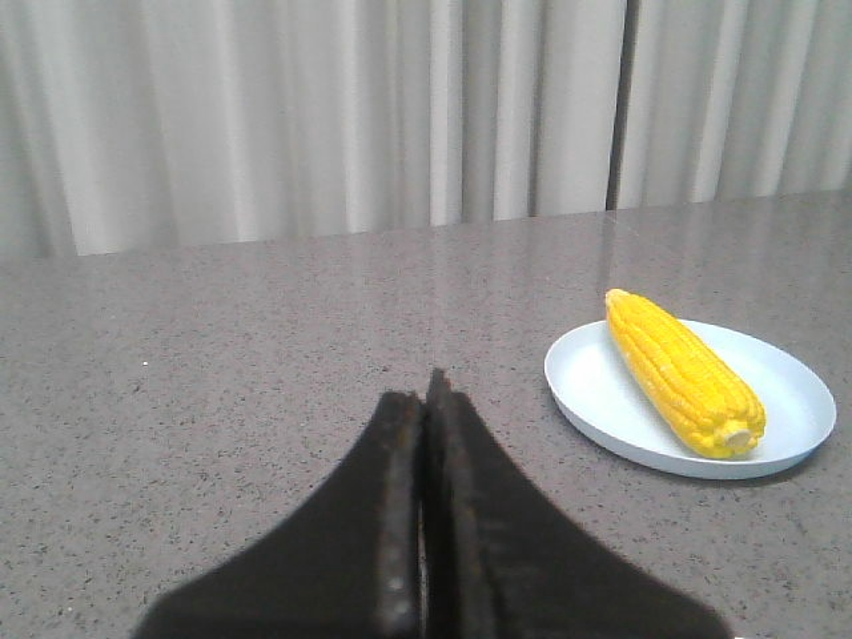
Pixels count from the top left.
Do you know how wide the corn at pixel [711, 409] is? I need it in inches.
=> From the image, the width of the corn at pixel [711, 409] is estimated at 2.0 inches.
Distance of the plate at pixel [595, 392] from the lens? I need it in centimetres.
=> The range from the camera to the plate at pixel [595, 392] is 46.3 centimetres.
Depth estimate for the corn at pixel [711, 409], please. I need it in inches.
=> From the viewpoint of this photo, the corn at pixel [711, 409] is 15.0 inches away.
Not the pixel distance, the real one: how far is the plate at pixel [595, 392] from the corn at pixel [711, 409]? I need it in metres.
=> The estimated distance from the corn at pixel [711, 409] to the plate at pixel [595, 392] is 0.094 metres.
